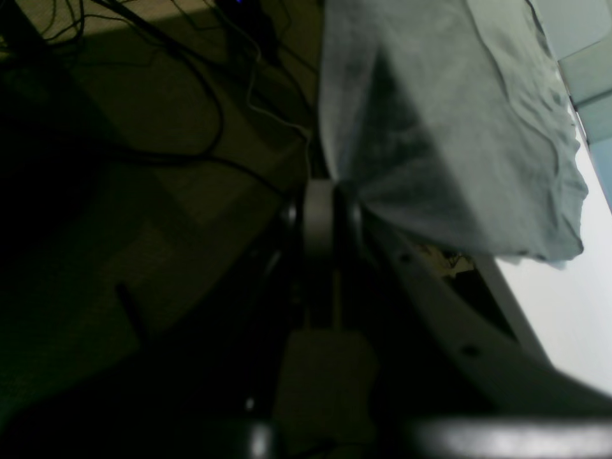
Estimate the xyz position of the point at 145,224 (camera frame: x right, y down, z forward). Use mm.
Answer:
(-334, -12, 754)

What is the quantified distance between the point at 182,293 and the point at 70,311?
0.655 ft

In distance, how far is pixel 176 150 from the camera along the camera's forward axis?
836 mm

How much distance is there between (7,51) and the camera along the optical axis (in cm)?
67.1

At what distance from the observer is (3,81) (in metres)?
0.654

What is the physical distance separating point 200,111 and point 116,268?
0.442 m

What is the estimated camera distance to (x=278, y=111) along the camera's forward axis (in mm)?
1093

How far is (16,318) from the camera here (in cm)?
59.1

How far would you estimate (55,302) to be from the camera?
628 millimetres

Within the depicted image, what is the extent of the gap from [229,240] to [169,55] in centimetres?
48.8

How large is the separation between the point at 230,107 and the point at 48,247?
555mm

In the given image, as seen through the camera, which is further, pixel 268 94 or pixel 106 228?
pixel 268 94

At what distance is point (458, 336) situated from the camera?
0.196ft

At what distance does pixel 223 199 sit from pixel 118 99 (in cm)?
30.7

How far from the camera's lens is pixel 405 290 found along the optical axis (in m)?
0.074

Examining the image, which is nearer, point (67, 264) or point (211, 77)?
point (67, 264)

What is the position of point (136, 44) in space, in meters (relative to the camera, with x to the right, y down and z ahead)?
(-0.396, -0.434, 0.843)

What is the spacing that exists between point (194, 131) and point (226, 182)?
0.143 m

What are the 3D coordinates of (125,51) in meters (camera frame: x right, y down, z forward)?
(-0.410, -0.406, 0.821)

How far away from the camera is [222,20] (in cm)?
104.0
